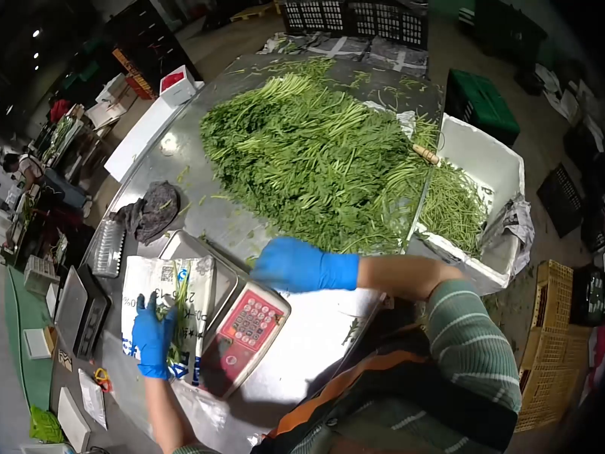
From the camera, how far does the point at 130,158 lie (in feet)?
4.92

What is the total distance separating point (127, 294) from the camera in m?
0.46

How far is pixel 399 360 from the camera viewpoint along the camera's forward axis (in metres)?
0.21

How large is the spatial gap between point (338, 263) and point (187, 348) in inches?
14.38

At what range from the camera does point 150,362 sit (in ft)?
0.88

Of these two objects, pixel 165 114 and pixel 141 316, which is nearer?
pixel 141 316

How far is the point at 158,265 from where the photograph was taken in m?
0.50

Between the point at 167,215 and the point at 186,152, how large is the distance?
0.30 metres

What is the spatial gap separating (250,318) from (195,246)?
0.689ft

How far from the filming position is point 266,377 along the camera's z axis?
1.516ft

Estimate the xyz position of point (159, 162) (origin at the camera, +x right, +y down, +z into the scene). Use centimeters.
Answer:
(-60.2, -28.1, 82.3)

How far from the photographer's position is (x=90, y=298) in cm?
54.9

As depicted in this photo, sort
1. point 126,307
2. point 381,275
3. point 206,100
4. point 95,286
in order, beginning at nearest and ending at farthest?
point 381,275
point 126,307
point 95,286
point 206,100

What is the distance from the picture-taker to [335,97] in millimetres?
552

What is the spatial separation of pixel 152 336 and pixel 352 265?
0.35 meters

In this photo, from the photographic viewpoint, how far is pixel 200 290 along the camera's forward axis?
0.45 m

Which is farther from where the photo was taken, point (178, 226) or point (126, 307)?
point (178, 226)

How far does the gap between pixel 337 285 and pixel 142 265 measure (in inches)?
19.58

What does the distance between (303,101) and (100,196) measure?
111.86 inches

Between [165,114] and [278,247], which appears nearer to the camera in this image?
[278,247]

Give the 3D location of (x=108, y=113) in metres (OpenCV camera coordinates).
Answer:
(-3.558, -2.215, 2.820)

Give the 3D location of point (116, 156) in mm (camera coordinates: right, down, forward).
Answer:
(-1800, -716, 1657)

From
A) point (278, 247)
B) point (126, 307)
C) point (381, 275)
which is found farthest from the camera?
point (126, 307)
